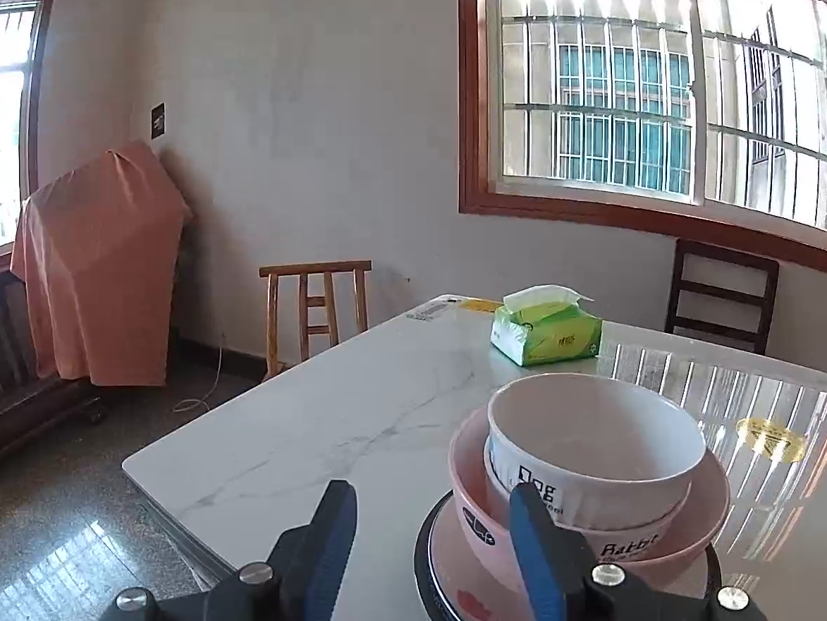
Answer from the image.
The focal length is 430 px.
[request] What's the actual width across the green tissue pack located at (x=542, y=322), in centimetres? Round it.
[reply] approximately 11 centimetres
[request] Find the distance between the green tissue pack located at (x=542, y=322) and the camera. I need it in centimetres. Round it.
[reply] approximately 57 centimetres
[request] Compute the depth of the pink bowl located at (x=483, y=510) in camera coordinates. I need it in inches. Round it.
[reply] approximately 7 inches
